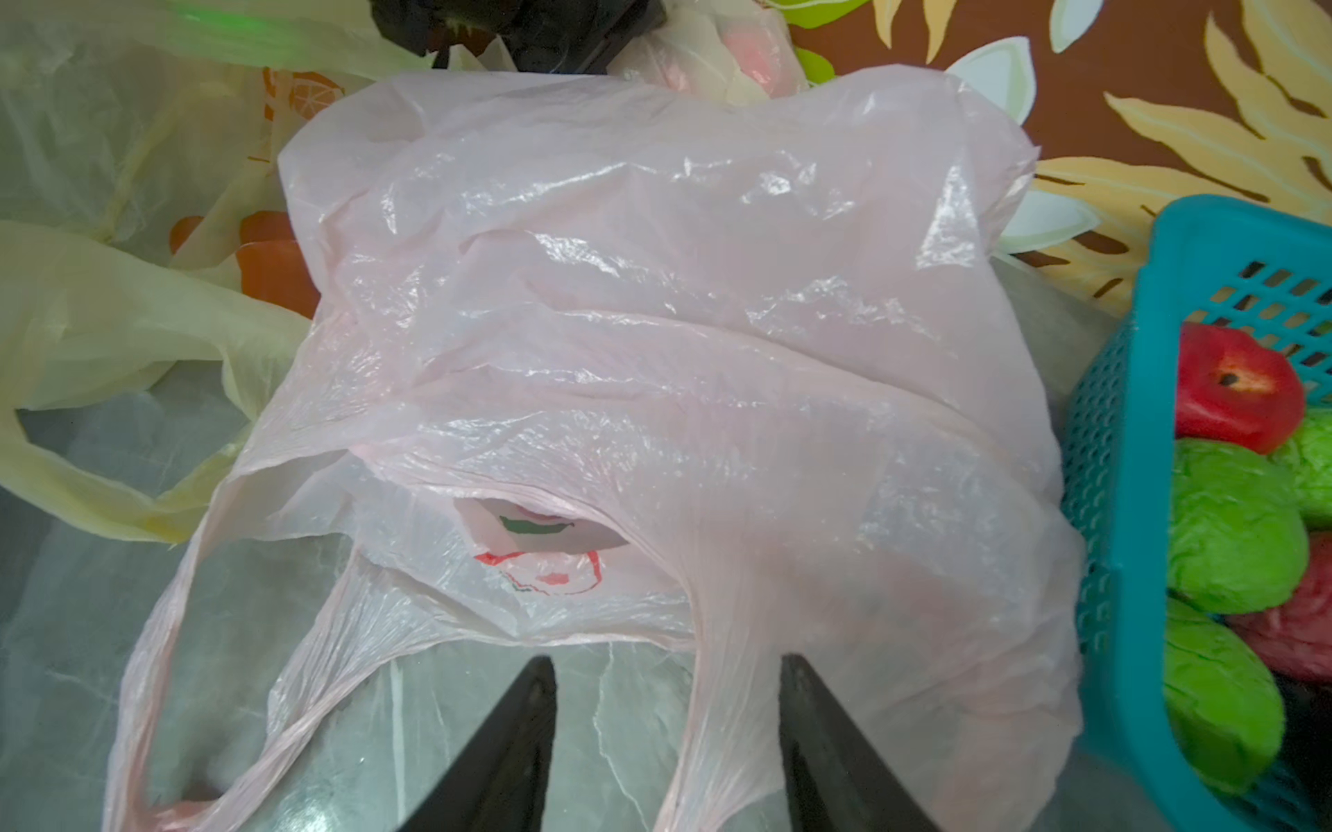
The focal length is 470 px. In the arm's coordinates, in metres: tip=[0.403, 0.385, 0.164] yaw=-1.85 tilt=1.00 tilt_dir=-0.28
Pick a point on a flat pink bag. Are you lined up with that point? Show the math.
Flat pink bag: pixel (649, 288)
Spot straight below the gripper: (662, 699)
Error right in the image ≈ -0.007 m
Error up in the image ≈ 0.110 m
Image right, in the arm's axes = (cos(yaw), sin(yaw)) = (cos(-1.85), sin(-1.85)) = (-0.276, -0.961)
Image up, in the arm's axes = (-sin(yaw), cos(yaw)) = (0.961, -0.276)
Move = error right × image right + error up × image up = -0.007 × (-0.276, -0.961) + 0.110 × (0.961, -0.276) = (0.108, -0.024) m
New position = tip + move = (0.403, 0.385) + (0.108, -0.024) = (0.511, 0.361) m
Length of the move = √(0.108² + (-0.024)²) = 0.111 m
Lined up (within 0.02 m)? 0.111 ≥ 0.02, so no
